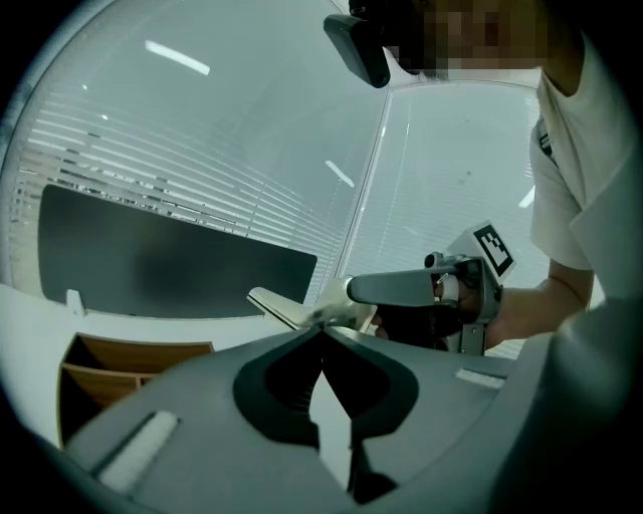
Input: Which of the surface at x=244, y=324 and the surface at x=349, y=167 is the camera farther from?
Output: The surface at x=349, y=167.
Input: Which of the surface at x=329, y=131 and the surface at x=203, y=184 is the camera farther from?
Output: The surface at x=329, y=131.
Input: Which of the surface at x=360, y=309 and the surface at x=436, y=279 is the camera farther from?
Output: The surface at x=360, y=309.
